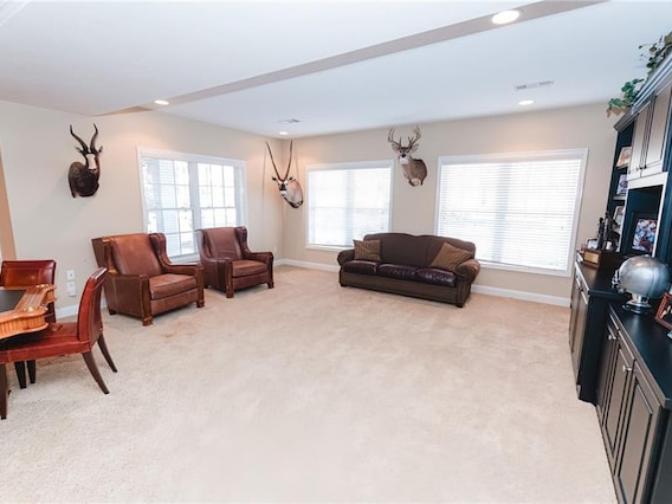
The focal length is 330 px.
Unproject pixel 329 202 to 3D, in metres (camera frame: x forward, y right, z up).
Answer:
(6.79, -0.14, 1.02)

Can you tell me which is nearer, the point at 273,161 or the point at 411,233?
the point at 411,233

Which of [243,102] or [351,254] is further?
[351,254]

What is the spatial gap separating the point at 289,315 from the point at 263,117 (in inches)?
120

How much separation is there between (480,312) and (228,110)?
449cm

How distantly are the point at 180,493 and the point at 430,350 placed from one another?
92.6 inches

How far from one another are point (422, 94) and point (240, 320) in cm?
348

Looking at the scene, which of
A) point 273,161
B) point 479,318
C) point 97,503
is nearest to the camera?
point 97,503

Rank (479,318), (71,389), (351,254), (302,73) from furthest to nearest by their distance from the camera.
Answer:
(351,254), (479,318), (302,73), (71,389)

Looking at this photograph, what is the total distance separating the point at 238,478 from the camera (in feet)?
5.81

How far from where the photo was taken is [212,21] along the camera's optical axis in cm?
185

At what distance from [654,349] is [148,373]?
3432mm

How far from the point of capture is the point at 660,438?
1.28m

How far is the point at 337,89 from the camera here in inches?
145

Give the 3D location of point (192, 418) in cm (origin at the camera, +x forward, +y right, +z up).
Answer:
(225, -99, -114)

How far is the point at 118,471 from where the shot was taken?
181 centimetres

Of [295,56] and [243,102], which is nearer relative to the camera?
[295,56]

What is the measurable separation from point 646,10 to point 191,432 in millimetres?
3954

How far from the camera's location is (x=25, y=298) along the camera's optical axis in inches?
91.0

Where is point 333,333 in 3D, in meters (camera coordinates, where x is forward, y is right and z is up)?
(3.67, -0.03, -0.91)

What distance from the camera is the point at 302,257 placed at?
7248 millimetres

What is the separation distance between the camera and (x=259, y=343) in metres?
3.40

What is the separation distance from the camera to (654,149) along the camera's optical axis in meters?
2.29
